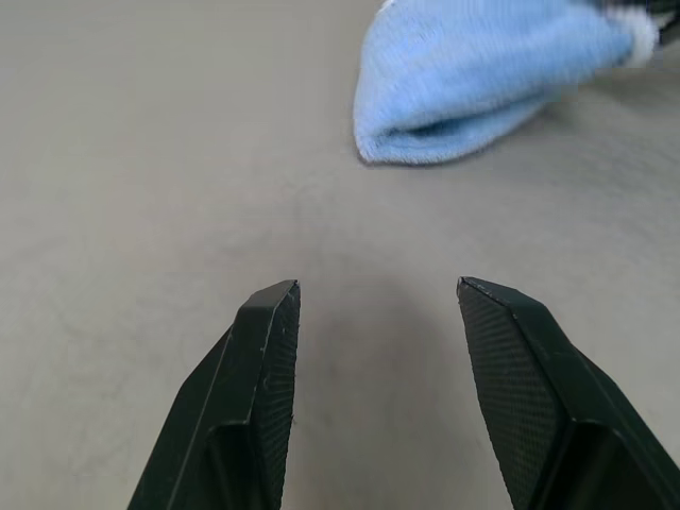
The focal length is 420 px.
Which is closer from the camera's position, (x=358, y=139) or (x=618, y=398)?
(x=618, y=398)

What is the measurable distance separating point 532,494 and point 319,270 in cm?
11.1

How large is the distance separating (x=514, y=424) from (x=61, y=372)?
0.145 meters

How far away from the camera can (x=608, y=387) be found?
6.3 cm

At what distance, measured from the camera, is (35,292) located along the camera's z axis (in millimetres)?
162

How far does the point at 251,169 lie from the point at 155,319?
8.4cm

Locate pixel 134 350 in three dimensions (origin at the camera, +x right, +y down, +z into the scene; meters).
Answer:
(-0.073, 0.033, 0.147)

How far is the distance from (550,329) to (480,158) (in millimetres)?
147

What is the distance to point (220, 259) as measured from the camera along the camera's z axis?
169 millimetres

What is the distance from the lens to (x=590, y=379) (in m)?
0.063

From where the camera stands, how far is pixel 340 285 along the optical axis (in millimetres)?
158

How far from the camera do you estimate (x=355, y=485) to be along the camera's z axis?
0.099 metres

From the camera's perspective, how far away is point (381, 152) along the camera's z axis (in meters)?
0.198

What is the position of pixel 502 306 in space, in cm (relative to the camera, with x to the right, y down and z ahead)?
(3.0, 0.9, 7.8)

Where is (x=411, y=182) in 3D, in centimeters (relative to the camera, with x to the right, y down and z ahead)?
(3.3, -3.4, 19.4)

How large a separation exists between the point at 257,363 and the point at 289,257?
0.341 feet

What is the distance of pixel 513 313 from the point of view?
0.075 m

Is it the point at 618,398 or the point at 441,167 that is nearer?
the point at 618,398

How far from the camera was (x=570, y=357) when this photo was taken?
6.6 centimetres

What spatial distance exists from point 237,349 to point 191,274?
0.339 feet
